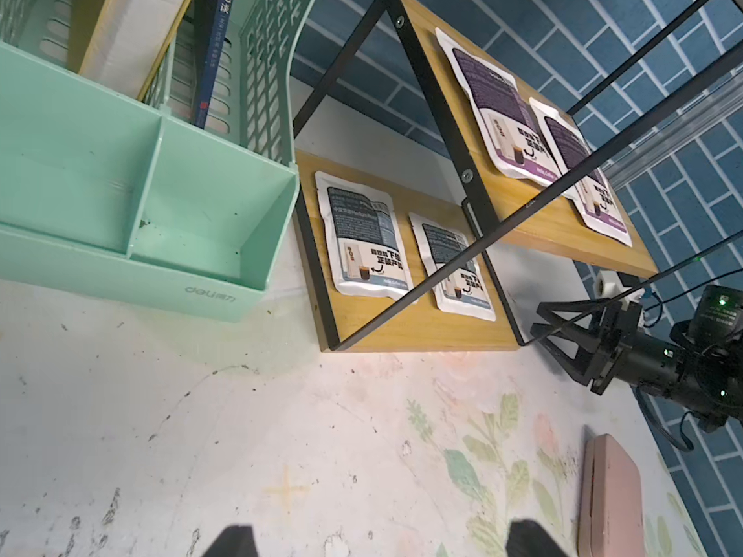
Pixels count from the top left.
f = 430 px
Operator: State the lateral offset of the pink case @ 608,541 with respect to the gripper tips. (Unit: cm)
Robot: 22.0 cm right
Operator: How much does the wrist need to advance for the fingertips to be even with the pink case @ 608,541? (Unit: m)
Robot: about 0.207 m
